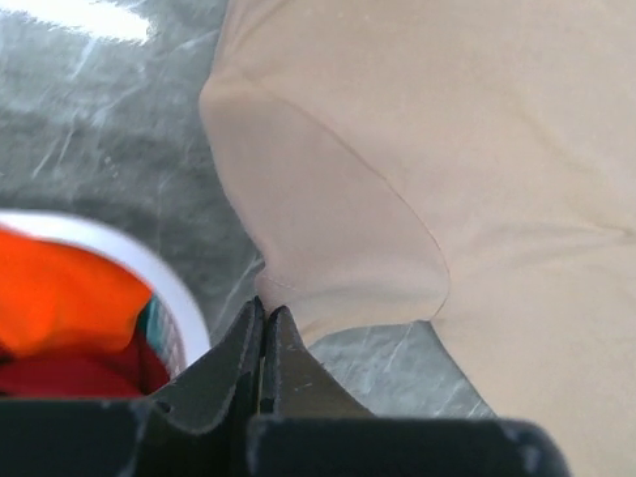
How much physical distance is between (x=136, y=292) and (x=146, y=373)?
5.3 centimetres

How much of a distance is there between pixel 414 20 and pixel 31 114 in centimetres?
21.9

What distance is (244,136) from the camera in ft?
0.960

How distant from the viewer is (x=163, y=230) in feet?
0.969

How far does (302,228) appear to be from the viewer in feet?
1.020

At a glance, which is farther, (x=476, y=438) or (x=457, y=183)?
(x=457, y=183)

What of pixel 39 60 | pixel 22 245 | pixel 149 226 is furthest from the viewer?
pixel 149 226

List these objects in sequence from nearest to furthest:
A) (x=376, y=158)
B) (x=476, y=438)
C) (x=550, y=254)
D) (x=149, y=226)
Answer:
(x=476, y=438) → (x=149, y=226) → (x=376, y=158) → (x=550, y=254)

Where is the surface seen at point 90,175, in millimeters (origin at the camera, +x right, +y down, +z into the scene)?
(-124, -34, 273)

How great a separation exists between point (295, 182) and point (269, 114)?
42 millimetres

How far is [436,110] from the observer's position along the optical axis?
1.055 ft

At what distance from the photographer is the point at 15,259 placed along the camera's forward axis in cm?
18.9

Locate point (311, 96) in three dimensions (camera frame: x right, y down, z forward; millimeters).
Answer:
(-4, -82, 296)

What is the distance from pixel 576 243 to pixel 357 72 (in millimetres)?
202

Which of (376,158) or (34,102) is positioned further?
(376,158)

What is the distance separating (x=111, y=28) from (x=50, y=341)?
159 millimetres

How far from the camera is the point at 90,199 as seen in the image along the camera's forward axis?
0.907 feet

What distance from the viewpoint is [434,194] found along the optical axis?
0.331 metres

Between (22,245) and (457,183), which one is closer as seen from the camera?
(22,245)

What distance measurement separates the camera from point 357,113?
12.03 inches

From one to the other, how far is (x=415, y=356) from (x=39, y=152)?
286 millimetres

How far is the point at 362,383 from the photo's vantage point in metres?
0.377

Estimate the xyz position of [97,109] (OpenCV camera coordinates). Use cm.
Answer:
(-11.7, -6.8, 26.5)
